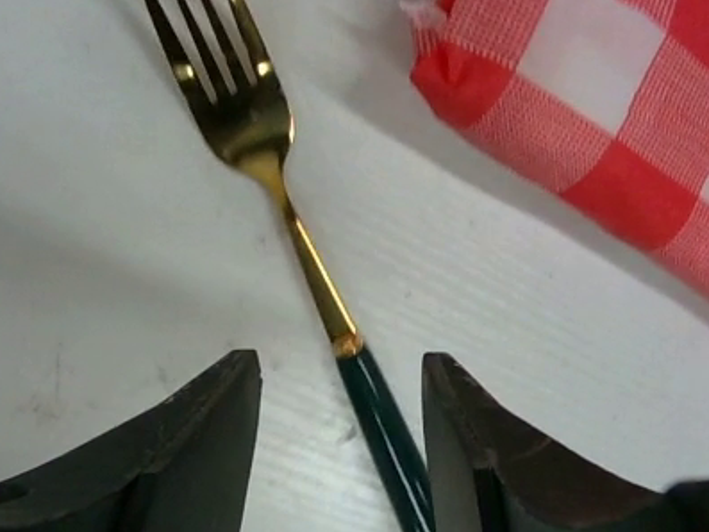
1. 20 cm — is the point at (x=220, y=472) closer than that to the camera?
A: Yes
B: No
A
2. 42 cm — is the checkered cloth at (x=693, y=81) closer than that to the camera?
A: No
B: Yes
B
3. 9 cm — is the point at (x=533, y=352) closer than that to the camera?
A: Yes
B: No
B
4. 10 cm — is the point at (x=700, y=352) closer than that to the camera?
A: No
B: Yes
A
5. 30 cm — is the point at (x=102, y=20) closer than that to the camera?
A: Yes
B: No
A
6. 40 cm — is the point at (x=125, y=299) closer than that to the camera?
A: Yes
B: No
A
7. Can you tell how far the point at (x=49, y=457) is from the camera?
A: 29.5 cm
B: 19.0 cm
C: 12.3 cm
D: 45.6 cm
B
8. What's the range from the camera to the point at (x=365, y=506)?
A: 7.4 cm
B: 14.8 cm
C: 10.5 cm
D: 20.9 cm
D
